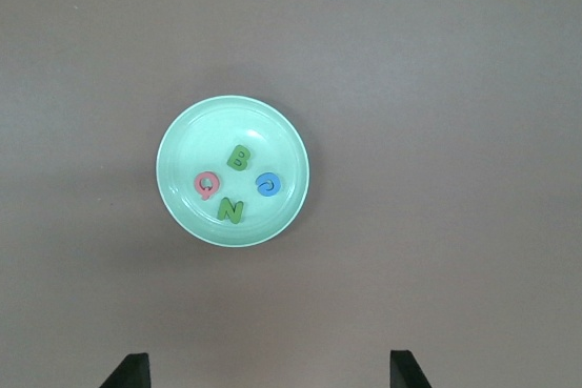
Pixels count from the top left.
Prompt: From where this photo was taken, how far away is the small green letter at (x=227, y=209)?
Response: 55.6 cm

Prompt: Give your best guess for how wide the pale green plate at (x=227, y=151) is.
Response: 19.6 cm

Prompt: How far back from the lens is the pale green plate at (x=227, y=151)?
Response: 54.4 cm

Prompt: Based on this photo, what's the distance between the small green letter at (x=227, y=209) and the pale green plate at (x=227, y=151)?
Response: 7.8 cm

